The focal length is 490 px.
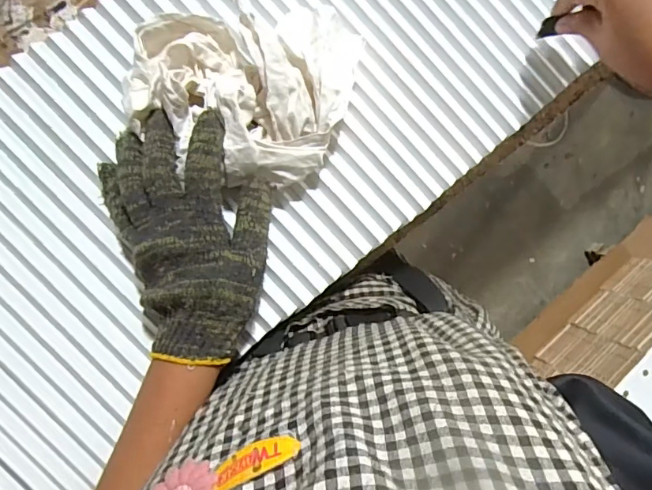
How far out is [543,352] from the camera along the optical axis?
3.969 feet

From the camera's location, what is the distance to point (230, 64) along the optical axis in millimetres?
375

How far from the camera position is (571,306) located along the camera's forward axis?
1248 mm

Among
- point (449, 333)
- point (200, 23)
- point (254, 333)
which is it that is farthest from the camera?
point (254, 333)

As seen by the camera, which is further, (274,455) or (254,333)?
(254,333)

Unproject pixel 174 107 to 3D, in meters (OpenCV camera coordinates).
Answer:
(-0.107, -0.098, 0.346)

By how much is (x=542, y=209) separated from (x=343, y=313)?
1087 mm

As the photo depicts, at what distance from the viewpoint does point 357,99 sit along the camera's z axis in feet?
1.307

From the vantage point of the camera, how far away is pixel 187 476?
0.231 metres

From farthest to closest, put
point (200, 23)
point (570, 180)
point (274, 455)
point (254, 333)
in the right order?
point (570, 180)
point (254, 333)
point (200, 23)
point (274, 455)

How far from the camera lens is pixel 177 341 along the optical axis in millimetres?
349

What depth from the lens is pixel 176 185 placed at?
35.0 centimetres

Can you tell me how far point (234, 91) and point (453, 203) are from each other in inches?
40.85

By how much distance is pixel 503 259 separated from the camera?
1323mm

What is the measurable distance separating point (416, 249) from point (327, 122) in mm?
977

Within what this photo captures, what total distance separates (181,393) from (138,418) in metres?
0.042

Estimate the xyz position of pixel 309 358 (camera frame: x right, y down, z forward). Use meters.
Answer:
(-0.010, 0.073, 0.319)

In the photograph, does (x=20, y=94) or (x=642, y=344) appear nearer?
(x=20, y=94)

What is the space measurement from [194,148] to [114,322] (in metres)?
0.158

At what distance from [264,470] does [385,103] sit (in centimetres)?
29.6

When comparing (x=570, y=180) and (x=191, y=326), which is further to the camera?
(x=570, y=180)

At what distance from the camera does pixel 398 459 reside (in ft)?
0.678

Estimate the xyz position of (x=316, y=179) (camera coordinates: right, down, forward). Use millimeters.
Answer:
(-7, -55, 402)
